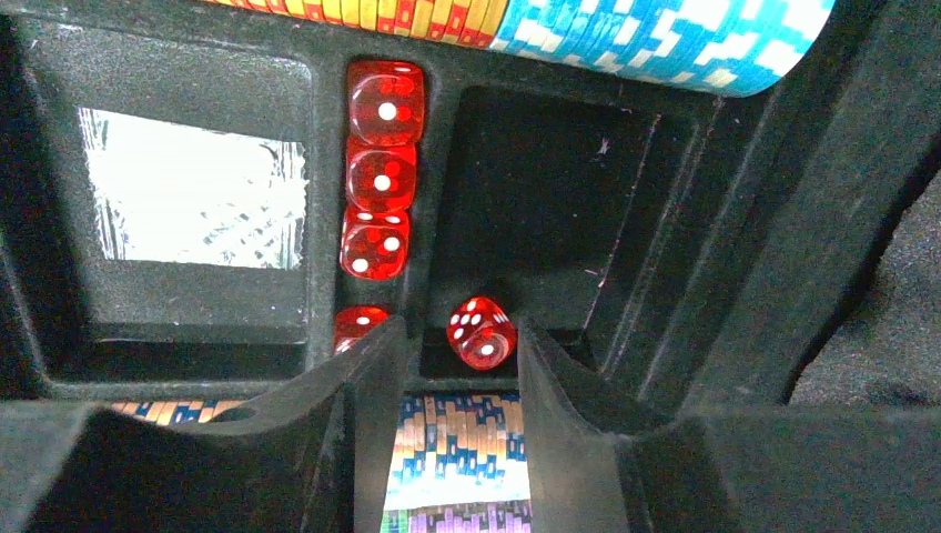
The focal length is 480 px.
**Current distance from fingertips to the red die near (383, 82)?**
7.3 cm

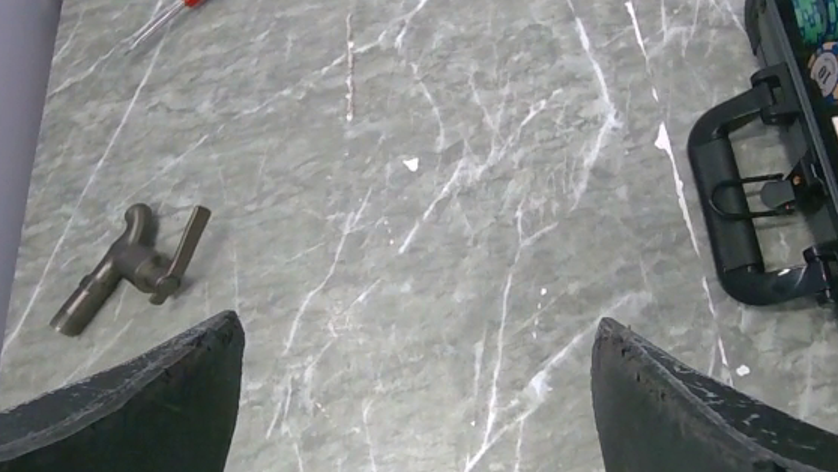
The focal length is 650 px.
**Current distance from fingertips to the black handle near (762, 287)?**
29.9 cm

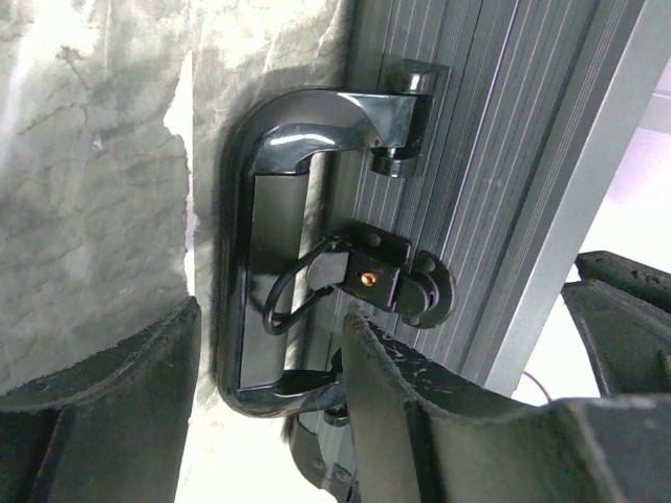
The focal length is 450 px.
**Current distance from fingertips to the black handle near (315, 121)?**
6.0 cm

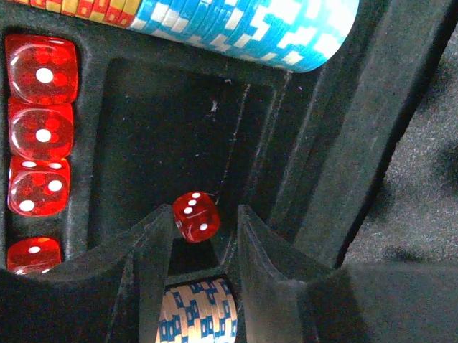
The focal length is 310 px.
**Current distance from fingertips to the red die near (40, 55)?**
9.2 cm

